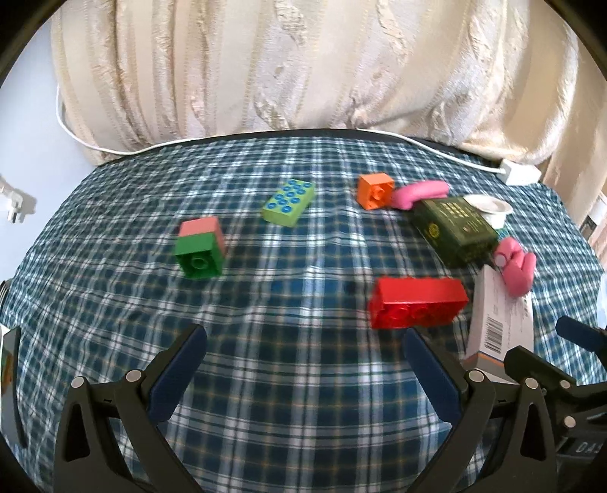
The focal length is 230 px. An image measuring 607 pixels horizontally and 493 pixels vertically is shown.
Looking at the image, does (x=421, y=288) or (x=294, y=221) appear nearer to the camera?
(x=421, y=288)

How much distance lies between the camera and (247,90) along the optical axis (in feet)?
1.06

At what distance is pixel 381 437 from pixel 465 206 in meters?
0.22

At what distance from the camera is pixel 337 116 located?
0.37 metres

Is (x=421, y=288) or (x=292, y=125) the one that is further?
(x=292, y=125)

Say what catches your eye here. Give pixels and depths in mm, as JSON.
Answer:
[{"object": "blue plaid tablecloth", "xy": [296, 288], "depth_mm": 167}, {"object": "red brick", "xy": [417, 301], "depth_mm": 126}, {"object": "flat green brick", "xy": [290, 197], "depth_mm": 222}, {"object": "dark green box", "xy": [455, 229], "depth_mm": 167}, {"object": "orange brick", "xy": [375, 190], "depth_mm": 221}, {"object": "white box", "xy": [500, 322], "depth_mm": 120}]

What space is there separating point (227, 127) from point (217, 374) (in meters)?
0.43

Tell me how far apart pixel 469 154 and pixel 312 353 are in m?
0.48

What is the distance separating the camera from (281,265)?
0.18m

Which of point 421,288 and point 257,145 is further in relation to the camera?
point 257,145

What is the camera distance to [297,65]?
0.29 meters

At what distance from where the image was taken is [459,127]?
0.30 metres

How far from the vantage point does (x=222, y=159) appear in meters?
0.32

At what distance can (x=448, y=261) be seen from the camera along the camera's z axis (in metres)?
0.17

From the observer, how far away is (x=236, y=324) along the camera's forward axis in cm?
14.8

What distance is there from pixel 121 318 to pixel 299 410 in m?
0.16

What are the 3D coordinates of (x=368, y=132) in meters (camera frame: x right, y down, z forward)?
(0.122, -0.236, 0.386)

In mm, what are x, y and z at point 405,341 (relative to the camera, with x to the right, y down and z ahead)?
(49, 41, 101)
